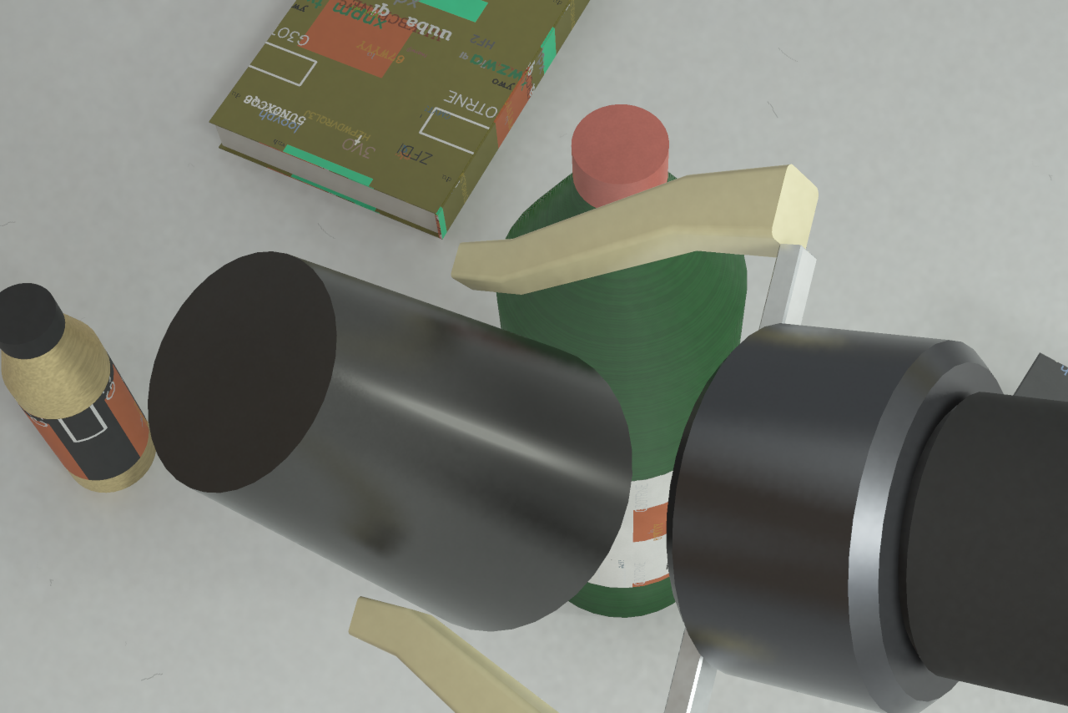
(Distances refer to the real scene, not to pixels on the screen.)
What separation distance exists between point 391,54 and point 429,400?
53.9 centimetres

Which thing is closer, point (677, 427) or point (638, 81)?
point (677, 427)

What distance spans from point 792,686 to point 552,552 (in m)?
0.10

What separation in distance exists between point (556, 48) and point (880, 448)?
0.64 metres

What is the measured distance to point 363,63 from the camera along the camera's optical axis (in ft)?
2.88

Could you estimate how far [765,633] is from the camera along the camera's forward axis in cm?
31.0

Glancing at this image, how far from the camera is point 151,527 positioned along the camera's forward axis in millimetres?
782

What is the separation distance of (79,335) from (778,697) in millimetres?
349

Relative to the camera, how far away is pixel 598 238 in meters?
0.38

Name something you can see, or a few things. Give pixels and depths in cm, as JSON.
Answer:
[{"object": "cup", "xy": [394, 437], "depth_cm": 36.7}]

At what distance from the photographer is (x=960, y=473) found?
11.57 inches

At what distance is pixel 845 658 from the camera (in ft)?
0.99

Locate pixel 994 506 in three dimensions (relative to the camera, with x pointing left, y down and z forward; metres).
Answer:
(-0.082, 0.027, 0.288)

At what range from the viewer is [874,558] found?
0.29m

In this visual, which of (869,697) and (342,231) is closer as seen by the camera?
(869,697)

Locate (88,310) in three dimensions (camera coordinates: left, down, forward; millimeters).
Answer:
(232, -24, 842)

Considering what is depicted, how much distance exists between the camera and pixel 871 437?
0.971 ft

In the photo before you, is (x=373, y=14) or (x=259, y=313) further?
(x=373, y=14)
